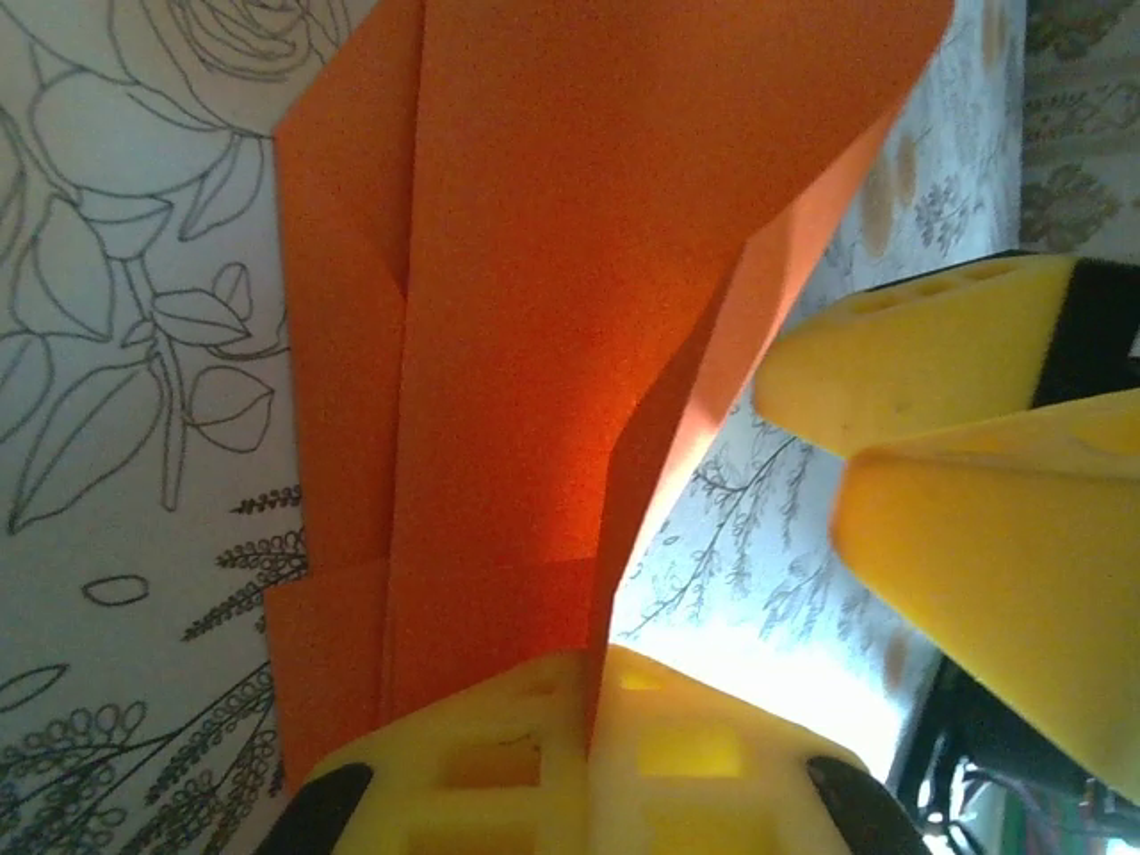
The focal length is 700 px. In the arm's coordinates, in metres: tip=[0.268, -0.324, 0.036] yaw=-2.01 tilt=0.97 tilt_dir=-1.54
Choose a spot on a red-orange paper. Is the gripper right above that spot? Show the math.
Red-orange paper: pixel (560, 212)
Spot straight below the gripper: (513, 658)
Error right in the image ≈ 0.008 m
Error up in the image ≈ 0.066 m
Image right, in the arm's axes = (cos(yaw), sin(yaw)) = (cos(-2.01), sin(-2.01)) = (-0.425, -0.905)
Image up, in the arm's axes = (-sin(yaw), cos(yaw)) = (0.905, -0.425)
Move = error right × image right + error up × image up = 0.008 × (-0.425, -0.905) + 0.066 × (0.905, -0.425) = (0.056, -0.035) m
New position = tip + move = (0.268, -0.324) + (0.056, -0.035) = (0.324, -0.359) m
Length of the move = √(0.056² + (-0.035)²) = 0.066 m
Lined up (within 0.02 m)? 0.066 ≥ 0.02, so no
